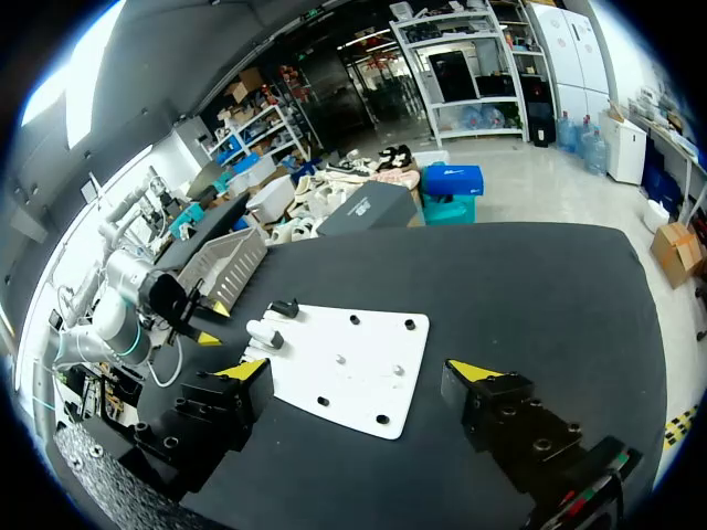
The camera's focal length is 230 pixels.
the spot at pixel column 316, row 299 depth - 0.40 m
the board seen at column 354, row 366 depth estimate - 0.28 m
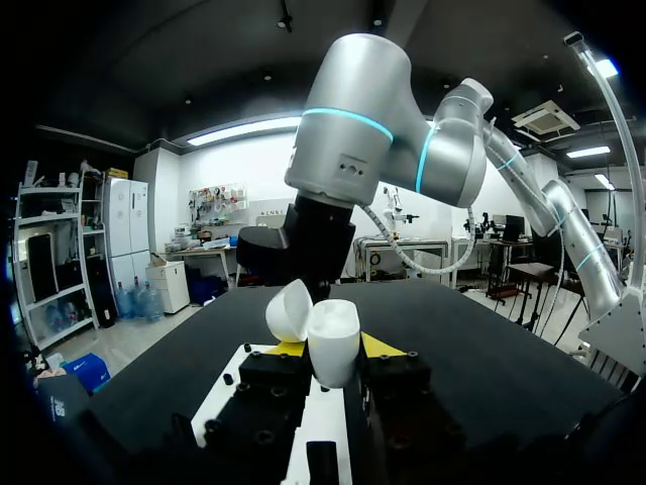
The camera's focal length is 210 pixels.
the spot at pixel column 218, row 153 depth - 2.92 m
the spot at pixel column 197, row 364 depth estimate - 0.24 m
